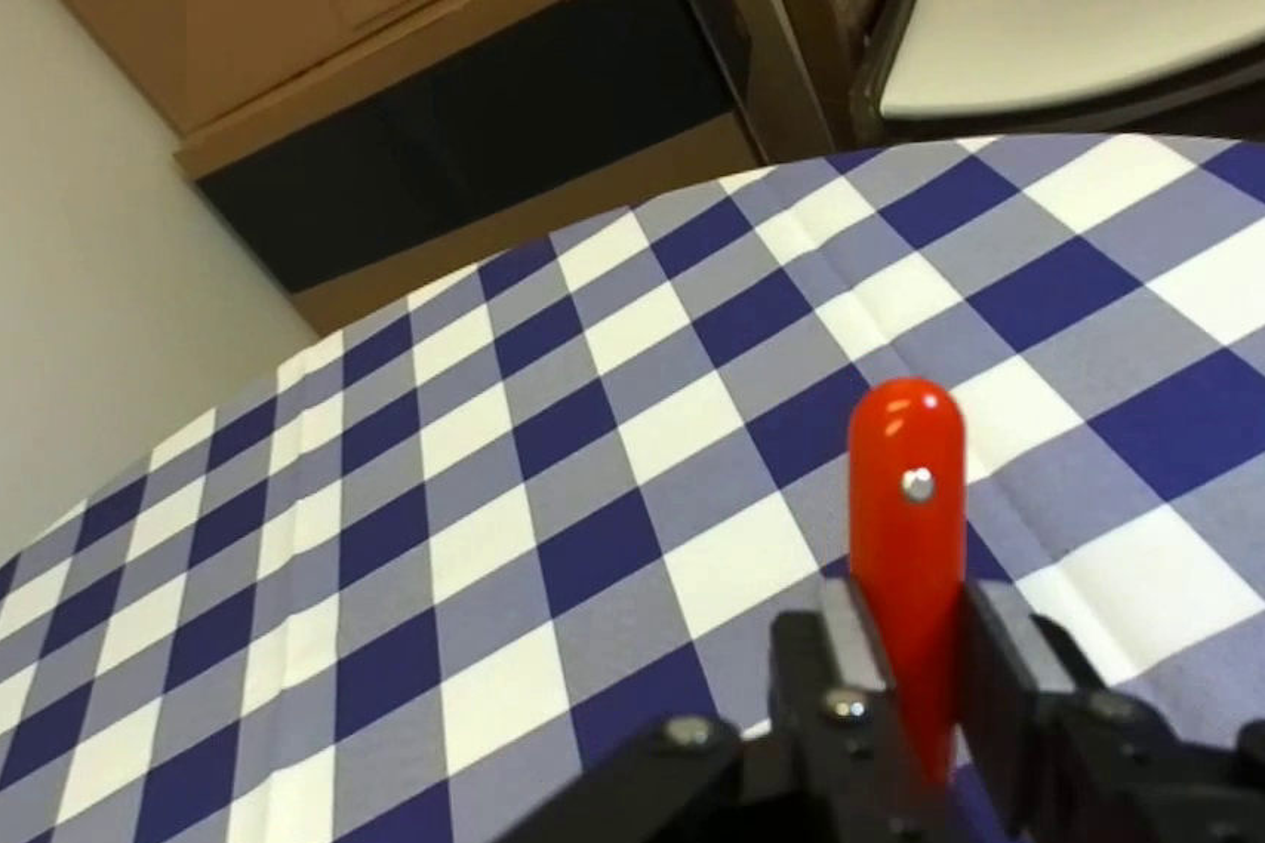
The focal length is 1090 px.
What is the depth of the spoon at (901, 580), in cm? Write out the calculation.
Actual size ≈ 1.6 cm
Endpoints: (855, 580), (963, 580)
Apparent size = 963 - 855 = 108 px
Depth = focal length · actual size / apparent size = 1090 · 1.6 / 108 = 16.1 cm
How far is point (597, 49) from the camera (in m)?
0.958
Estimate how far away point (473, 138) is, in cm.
103.4
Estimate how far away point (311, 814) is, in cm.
35.1
